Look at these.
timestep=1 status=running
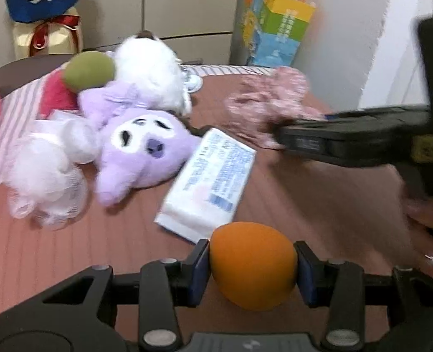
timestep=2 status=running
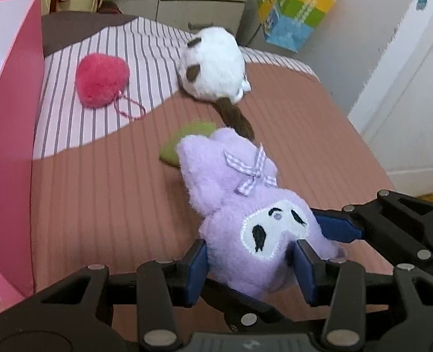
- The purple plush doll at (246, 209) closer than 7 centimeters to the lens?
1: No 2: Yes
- 1: No
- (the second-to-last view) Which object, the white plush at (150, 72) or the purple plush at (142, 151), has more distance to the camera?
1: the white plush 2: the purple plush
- 1: the white plush
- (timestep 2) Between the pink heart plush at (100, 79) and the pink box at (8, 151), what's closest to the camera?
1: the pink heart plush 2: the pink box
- 2: the pink box
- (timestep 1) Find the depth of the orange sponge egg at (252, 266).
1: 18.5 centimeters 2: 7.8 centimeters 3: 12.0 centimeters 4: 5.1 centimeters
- 3: 12.0 centimeters
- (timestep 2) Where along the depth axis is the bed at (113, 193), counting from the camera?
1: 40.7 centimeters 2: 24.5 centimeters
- 2: 24.5 centimeters
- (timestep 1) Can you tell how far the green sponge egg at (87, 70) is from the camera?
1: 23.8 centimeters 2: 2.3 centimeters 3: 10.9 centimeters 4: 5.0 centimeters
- 1: 23.8 centimeters
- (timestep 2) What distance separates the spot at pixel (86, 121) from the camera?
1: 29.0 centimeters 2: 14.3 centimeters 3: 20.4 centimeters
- 1: 29.0 centimeters
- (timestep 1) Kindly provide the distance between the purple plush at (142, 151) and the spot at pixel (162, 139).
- 2.0 centimeters
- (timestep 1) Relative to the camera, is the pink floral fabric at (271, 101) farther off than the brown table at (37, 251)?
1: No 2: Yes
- 2: Yes
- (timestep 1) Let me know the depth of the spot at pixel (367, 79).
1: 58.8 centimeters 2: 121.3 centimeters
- 1: 58.8 centimeters
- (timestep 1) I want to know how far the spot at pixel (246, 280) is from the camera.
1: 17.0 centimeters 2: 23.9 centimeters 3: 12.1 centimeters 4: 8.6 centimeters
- 3: 12.1 centimeters
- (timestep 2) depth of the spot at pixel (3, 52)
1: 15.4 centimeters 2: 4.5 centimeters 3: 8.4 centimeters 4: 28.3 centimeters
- 4: 28.3 centimeters
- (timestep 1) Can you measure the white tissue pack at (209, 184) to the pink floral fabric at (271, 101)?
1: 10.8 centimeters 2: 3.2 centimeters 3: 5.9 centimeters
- 1: 10.8 centimeters
